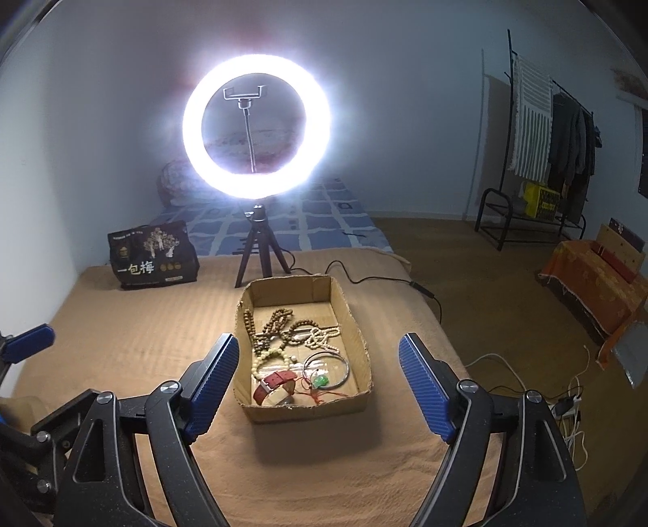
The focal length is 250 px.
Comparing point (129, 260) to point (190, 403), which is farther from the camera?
point (129, 260)

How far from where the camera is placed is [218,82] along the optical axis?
29.6 centimetres

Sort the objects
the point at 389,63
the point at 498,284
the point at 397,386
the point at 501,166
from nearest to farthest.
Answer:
the point at 397,386 → the point at 498,284 → the point at 389,63 → the point at 501,166

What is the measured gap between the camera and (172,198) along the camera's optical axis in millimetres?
1063

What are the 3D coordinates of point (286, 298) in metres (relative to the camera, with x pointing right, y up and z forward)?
(-0.062, -0.056, 0.477)

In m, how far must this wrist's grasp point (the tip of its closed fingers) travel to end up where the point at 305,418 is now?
0.221

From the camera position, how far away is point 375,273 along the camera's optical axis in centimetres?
58.8

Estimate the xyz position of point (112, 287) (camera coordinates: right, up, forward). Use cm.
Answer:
(-56.3, -4.8, 50.7)

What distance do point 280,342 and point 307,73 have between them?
435mm

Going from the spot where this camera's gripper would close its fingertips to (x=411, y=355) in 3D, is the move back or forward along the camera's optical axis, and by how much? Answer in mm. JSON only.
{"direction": "back", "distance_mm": 27}

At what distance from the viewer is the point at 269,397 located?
1.006 feet

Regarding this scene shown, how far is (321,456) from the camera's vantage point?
243 mm

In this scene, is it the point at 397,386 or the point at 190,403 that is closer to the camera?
the point at 190,403

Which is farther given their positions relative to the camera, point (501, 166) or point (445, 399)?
point (501, 166)

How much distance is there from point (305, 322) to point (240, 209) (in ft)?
2.427

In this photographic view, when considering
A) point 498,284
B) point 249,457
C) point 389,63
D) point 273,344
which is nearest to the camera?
point 249,457

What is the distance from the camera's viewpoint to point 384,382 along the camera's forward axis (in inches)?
13.22

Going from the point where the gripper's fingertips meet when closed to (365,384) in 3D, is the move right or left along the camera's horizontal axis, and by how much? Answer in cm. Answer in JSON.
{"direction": "right", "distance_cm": 6.0}

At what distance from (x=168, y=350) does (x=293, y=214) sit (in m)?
0.710

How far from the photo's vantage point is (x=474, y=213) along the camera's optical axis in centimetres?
182.1

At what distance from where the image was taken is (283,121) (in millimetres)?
350

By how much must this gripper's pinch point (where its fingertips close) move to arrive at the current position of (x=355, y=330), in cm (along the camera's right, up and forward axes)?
(5.3, -5.4, 22.7)

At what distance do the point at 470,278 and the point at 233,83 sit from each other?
1.303 metres

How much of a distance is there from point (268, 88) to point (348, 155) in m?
1.370

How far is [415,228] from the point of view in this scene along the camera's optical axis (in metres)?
1.664

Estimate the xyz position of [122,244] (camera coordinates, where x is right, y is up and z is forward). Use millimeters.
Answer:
(-476, 61, 466)

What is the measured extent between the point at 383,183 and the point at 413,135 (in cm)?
43.2
